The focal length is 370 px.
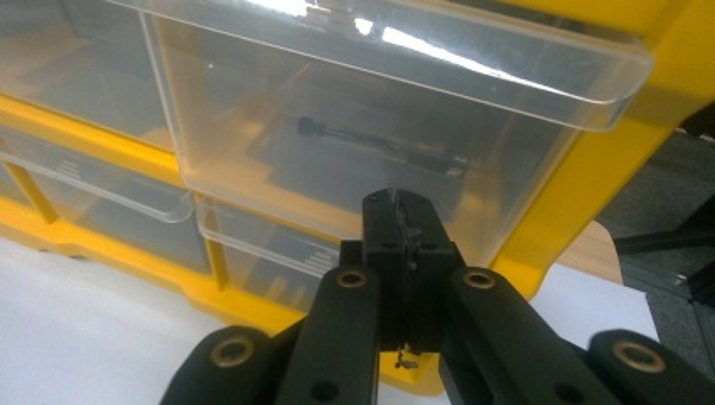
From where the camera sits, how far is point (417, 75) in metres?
0.081

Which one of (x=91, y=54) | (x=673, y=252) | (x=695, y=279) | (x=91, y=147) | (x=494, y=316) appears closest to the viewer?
(x=494, y=316)

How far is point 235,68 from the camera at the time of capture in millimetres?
93

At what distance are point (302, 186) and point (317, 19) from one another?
6.2 centimetres

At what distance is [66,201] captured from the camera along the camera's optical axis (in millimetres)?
210

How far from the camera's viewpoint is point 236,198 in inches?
5.62

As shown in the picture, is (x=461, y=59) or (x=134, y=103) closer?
(x=461, y=59)

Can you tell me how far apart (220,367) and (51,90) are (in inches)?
6.24

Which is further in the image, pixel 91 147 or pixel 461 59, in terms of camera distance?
pixel 91 147

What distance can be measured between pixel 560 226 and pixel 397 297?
0.188 ft

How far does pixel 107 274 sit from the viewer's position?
238mm

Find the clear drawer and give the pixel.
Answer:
(354,127)

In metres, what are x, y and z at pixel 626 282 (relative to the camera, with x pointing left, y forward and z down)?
(-0.803, 1.083, 0.241)

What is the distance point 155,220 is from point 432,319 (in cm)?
16.4

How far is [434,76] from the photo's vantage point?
8.0cm

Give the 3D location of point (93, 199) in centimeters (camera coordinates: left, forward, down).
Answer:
(14.4, 19.9, -0.1)

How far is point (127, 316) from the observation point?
0.221 metres

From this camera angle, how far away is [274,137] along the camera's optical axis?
0.346 ft
